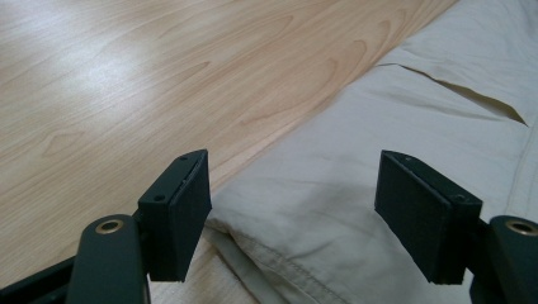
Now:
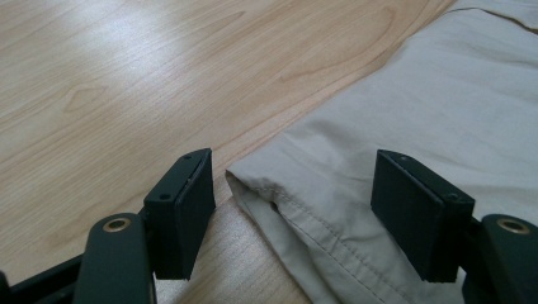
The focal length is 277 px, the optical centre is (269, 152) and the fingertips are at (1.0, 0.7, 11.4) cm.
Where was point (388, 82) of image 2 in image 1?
[334, 119]
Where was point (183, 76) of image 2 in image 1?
[155, 121]
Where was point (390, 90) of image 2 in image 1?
[336, 124]
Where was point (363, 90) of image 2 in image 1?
[314, 127]
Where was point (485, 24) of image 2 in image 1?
[402, 77]
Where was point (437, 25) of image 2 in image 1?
[368, 76]
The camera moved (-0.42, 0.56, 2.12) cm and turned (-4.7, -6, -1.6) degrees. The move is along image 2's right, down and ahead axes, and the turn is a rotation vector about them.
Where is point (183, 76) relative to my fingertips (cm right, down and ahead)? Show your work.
In image 1: (155, 121)
Lens distortion: small
With the camera's turn undone = (155, 121) rotated by (4.7, 6, 1.6) degrees = (188, 97)
Shift in y = 97 - 76 = 21 px
Pixels from centre = 97 - 152 = -55 px
Depth = (focal length · move down - pixels from centre · move ahead) / shift = (277 · 0.56 - (-55) · 2.12) / 21 = (155.12 - (-116.6)) / 21 = 271.72 / 21 = 12.9 cm
Right of the camera = (x - centre x) · depth / focal length = (183 - 269) · 12.9 / 277 = -4.0 cm
Down from the camera = (y - centre y) · depth / focal length = (76 - 152) · 12.9 / 277 = -3.5 cm
Offset = (right, down, depth) - fingertips = (-4.0, -3.5, 12.9) - (1.0, 0.7, 11.4) = (-5.0, -4.2, 1.5) cm
Between the fingers? no
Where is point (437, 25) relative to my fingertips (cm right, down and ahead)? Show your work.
In image 1: (368, 76)
Lens distortion: small
With the camera's turn undone = (368, 76) rotated by (4.7, 6, 1.6) degrees = (408, 50)
Shift in x = 408 - 437 = -29 px
Pixels from centre = 408 - 269 = 139 px
Depth = (focal length · move right - pixels from centre · move ahead) / shift = (277 · (-0.42) - 139 · 2.12) / (-29) = (-116.34 - 294.68) / (-29) = -411.02 / (-29) = 14.2 cm
Right of the camera = (x - centre x) · depth / focal length = (437 - 269) · 14.2 / 277 = 8.6 cm
Down from the camera = (y - centre y) · depth / focal length = (25 - 152) · 14.2 / 277 = -6.5 cm
Offset = (right, down, depth) - fingertips = (8.6, -6.5, 14.2) - (1.0, 0.7, 11.4) = (7.6, -7.2, 2.8) cm
Between the fingers? no
